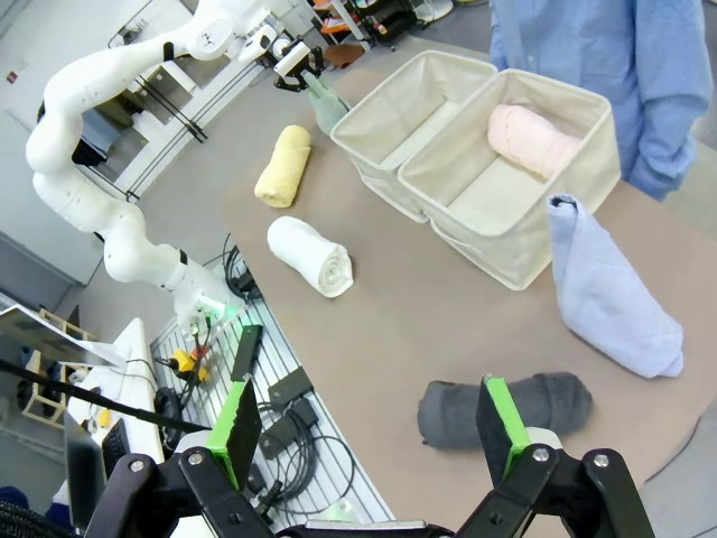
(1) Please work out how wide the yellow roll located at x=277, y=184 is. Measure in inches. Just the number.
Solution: 3.2
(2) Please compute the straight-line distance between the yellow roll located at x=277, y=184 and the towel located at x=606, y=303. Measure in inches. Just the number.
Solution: 28.1
